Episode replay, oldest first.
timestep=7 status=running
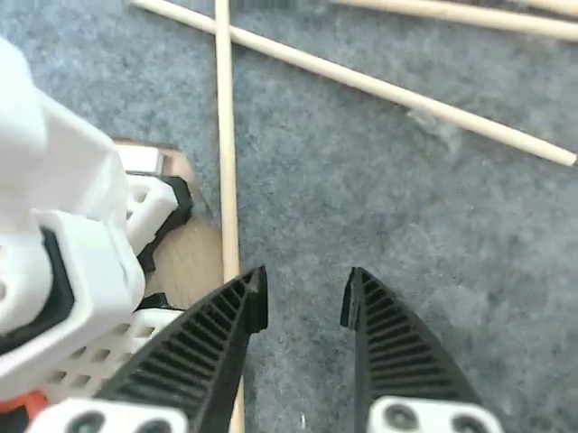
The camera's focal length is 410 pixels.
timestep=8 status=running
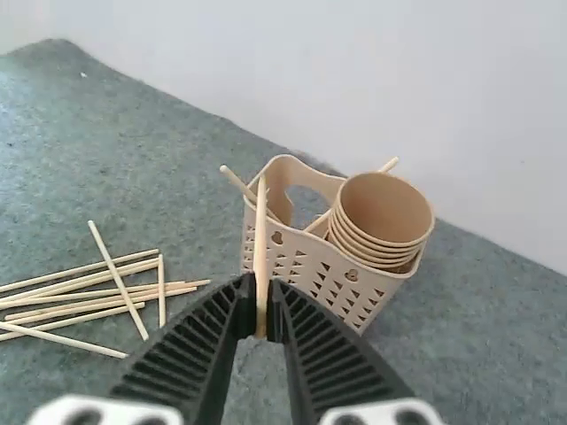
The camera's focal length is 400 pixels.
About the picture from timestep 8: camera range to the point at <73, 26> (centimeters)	72.1
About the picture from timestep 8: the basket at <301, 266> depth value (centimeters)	34.1
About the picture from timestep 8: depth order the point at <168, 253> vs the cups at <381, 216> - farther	point at <168, 253>
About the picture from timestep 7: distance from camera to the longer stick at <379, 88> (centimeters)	16.6
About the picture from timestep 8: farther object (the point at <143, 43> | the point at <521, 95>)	point at <143, 43>
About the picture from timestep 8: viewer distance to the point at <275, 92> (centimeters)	59.2
